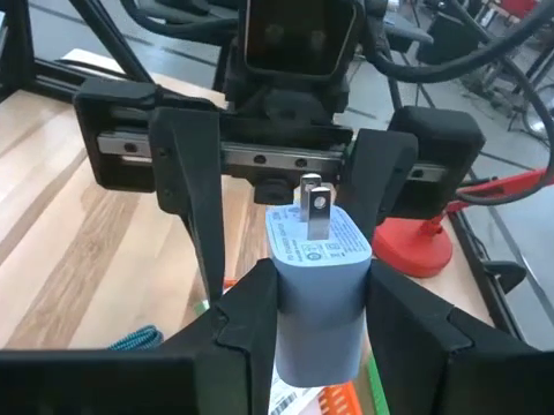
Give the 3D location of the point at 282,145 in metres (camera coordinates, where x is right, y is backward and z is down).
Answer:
(0.003, -0.184, -0.030)

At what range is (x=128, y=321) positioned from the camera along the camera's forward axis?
35.5cm

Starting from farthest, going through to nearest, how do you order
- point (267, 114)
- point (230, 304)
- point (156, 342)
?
point (156, 342), point (267, 114), point (230, 304)

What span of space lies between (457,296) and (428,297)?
49.9 cm

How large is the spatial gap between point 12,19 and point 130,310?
42.4cm

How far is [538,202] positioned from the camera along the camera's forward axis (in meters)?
2.831

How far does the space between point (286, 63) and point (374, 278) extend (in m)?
0.118

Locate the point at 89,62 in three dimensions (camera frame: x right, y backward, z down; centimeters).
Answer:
(-32.3, -65.2, -25.0)

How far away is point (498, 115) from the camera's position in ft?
12.691

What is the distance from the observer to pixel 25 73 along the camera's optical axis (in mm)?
547

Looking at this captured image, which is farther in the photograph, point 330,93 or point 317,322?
point 330,93

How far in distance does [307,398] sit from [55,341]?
220mm

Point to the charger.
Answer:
(312, 271)

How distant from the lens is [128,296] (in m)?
0.372

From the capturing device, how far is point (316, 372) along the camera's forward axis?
0.116 meters

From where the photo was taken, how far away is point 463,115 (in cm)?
18.5

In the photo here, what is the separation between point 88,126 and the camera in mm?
165

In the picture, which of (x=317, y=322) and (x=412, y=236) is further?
(x=412, y=236)
